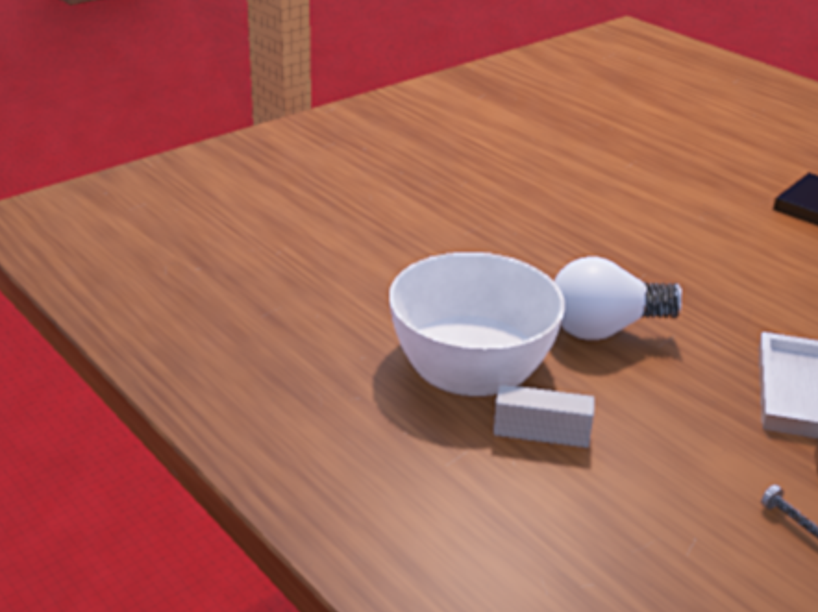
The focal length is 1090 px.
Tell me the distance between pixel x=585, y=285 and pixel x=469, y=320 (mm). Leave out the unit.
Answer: 88
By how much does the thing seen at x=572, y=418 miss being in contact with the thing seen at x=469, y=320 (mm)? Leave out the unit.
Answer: 10
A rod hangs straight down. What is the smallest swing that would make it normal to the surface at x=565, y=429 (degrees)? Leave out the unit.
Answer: 90
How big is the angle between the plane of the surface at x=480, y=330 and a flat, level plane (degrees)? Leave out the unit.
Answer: 0
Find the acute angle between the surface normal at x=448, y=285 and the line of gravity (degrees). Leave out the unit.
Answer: 73
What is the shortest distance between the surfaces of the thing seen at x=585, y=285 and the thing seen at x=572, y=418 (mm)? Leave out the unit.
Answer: 79
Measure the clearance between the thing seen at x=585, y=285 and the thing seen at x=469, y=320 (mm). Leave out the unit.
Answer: 8
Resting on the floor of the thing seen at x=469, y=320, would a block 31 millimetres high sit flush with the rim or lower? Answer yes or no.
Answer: yes
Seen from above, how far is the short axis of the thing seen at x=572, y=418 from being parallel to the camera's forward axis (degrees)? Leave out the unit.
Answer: 9
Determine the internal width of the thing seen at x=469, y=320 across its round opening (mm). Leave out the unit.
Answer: 112
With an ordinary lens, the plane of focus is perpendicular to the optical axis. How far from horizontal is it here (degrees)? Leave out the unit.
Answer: 56
